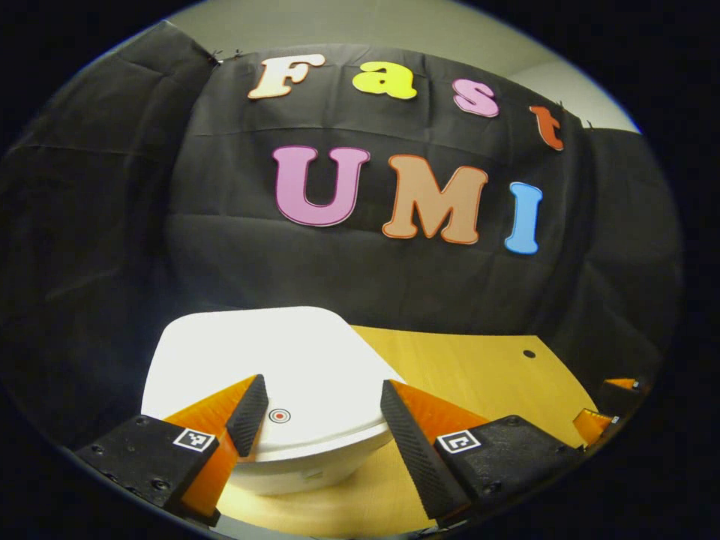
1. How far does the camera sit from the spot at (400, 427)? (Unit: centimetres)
~9.6 centimetres
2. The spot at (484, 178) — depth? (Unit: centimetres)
~67.6 centimetres
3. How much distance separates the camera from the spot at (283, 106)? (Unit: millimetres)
~621 millimetres
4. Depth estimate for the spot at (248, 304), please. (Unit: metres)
~0.839 metres
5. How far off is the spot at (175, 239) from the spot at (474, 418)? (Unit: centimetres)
~101.5 centimetres
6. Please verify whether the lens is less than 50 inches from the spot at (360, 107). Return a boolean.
true
